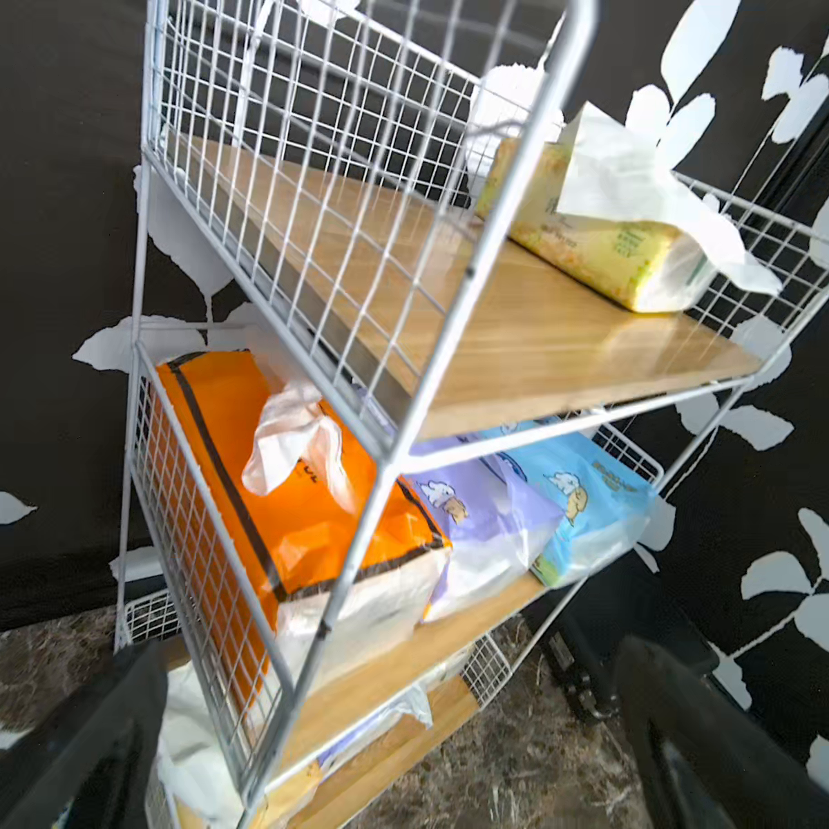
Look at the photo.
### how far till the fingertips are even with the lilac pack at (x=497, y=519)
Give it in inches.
5.3

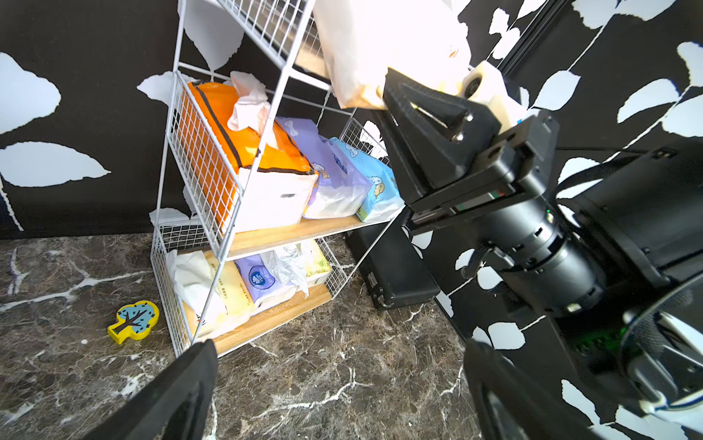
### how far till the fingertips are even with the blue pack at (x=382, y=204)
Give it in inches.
10.5

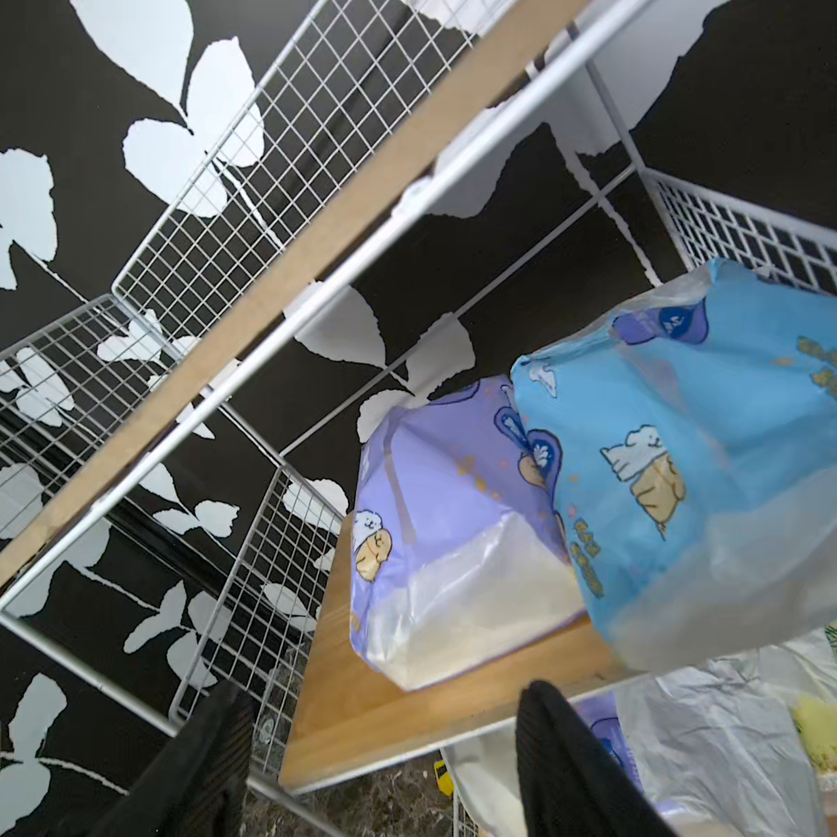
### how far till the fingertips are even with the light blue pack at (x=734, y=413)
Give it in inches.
2.3

